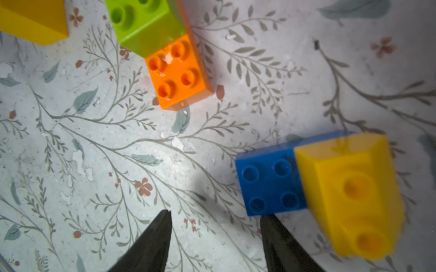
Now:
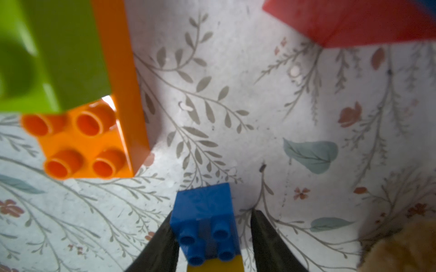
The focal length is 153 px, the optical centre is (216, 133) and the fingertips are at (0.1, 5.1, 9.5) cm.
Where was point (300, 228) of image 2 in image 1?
[425, 93]
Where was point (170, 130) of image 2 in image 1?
[227, 60]
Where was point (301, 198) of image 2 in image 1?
[389, 52]
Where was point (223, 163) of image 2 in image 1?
[278, 62]
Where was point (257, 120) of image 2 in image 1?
[285, 10]
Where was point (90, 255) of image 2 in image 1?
[203, 230]
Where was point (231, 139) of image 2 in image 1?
[273, 38]
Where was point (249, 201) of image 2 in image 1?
[327, 88]
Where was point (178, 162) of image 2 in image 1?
[242, 82]
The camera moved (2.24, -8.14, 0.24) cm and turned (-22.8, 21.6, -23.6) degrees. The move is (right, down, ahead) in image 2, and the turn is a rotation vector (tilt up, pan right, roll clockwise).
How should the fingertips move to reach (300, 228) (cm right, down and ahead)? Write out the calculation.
Same point in image 1: (425, 93)
Lens distortion: small
With the camera's turn undone = (425, 93) rotated by (22.8, -21.6, 23.6) degrees = (329, 106)
Parallax in y = 106 - 228 = -122 px
Pixels from centre = 106 - 133 = -27 px
Depth = (focal length * move down - pixels from centre * move ahead) / parallax = (153 * (-8.14) - (-27) * 0.24) / (-122) = (-1245.42 - (-6.48)) / (-122) = -1238.94 / (-122) = 10.2 cm
Right of the camera ≈ 5.6 cm
Down from the camera ≈ 5.9 cm
Offset = (right, down, depth) - fingertips = (5.6, 5.9, 10.2) - (0.1, 5.1, 9.5) = (5.5, 0.8, 0.7) cm
Is that point where the fingertips would close? no
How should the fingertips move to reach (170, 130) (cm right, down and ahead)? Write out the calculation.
Same point in image 1: (227, 60)
Lens distortion: small
With the camera's turn undone = (227, 60) rotated by (22.8, -21.6, 23.6) degrees = (218, -35)
Parallax in y = -35 - 130 = -165 px
Pixels from centre = -35 - 133 = -168 px
Depth = (focal length * move down - pixels from centre * move ahead) / parallax = (153 * (-8.14) - (-168) * 0.24) / (-165) = (-1245.42 - (-40.32)) / (-165) = -1205.1 / (-165) = 7.3 cm
Right of the camera = (x - centre x) * depth / focal length = (170 - 216) * 7.3 / 153 = -2.2 cm
Down from the camera = (y - centre y) * depth / focal length = (130 - 133) * 7.3 / 153 = -0.1 cm
Offset = (right, down, depth) - fingertips = (-2.2, -0.1, 7.3) - (0.1, 5.1, 9.5) = (-2.3, -5.2, -2.2) cm
Is that point where the fingertips would close? no
